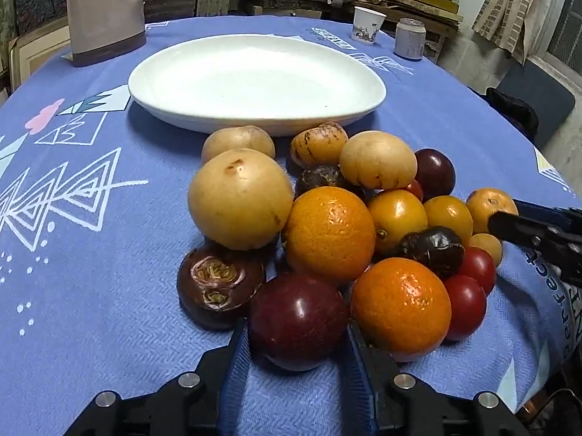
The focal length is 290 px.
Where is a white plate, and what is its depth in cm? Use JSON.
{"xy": [282, 86], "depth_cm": 27.2}
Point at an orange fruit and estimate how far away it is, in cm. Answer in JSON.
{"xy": [399, 301], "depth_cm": 10.3}
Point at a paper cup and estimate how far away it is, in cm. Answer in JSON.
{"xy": [368, 21], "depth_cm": 45.4}
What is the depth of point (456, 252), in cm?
12.6
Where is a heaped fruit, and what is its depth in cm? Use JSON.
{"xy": [298, 320], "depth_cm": 9.9}
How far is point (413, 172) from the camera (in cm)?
15.0
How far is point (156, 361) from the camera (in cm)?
11.1
